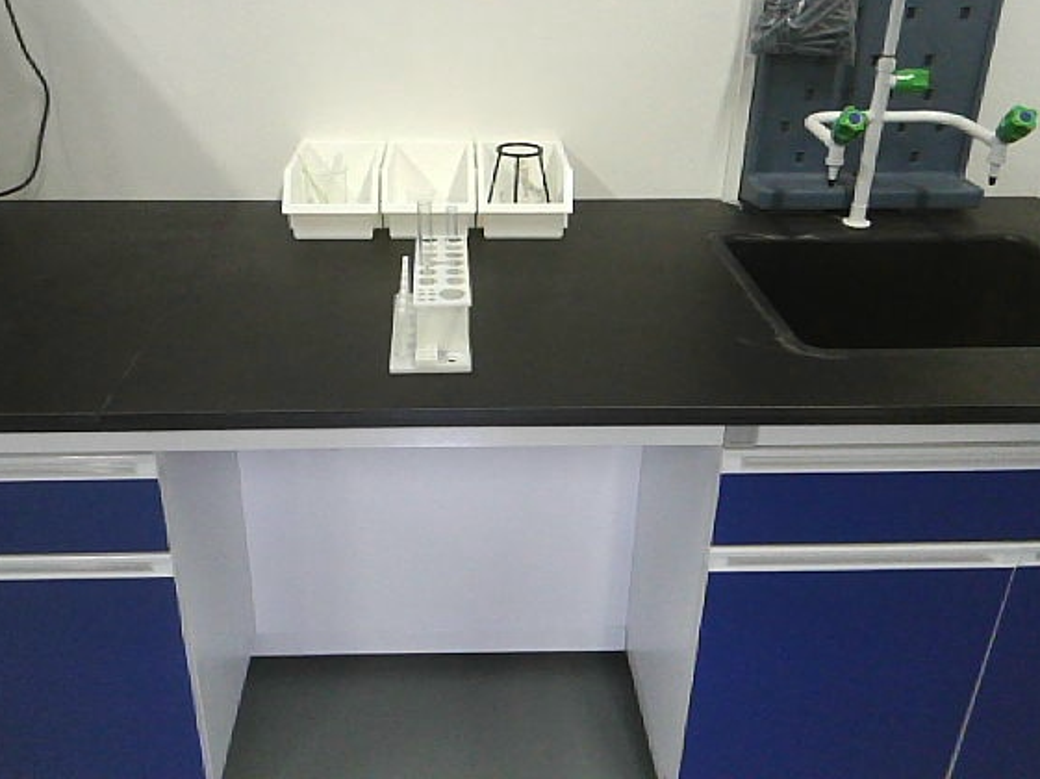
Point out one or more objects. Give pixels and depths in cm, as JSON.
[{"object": "white lab faucet green knobs", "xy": [833, 136], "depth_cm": 133.8}, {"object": "black wire tripod stand", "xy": [518, 156], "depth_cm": 162.9}, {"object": "white test tube rack", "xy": [432, 314], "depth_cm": 109.2}, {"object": "clear glass beaker", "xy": [323, 178], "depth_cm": 162.6}, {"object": "blue-grey pegboard drying rack", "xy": [950, 13], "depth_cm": 154.9}, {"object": "clear glass flask", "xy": [520, 178], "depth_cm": 160.3}]
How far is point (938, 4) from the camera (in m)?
1.54
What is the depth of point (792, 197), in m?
1.59
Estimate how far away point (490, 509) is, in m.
1.53
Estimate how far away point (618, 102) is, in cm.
162.3
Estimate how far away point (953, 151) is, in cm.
163.3
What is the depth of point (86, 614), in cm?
118.3
